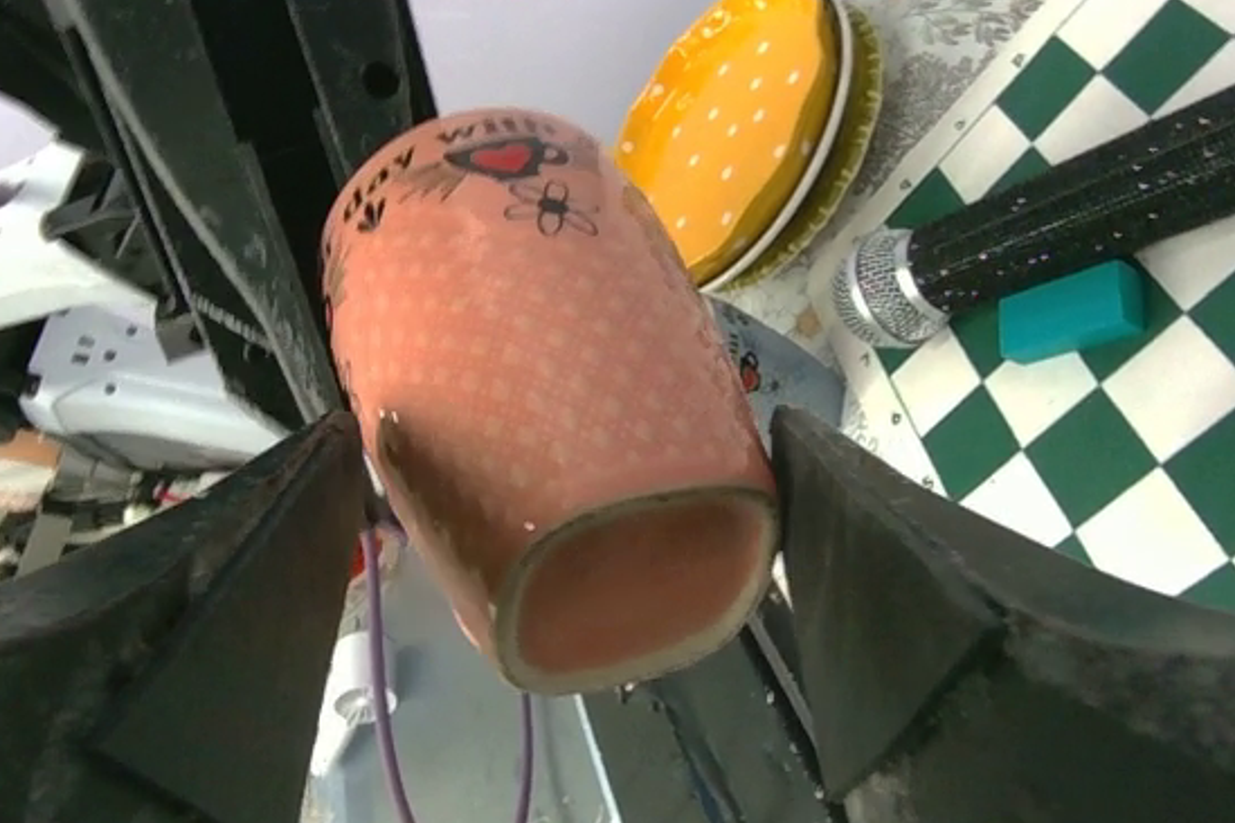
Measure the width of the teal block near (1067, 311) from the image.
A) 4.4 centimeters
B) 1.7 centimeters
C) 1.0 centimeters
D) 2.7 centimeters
D) 2.7 centimeters
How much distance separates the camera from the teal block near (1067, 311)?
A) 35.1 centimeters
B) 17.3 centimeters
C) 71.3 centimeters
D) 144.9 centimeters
A) 35.1 centimeters
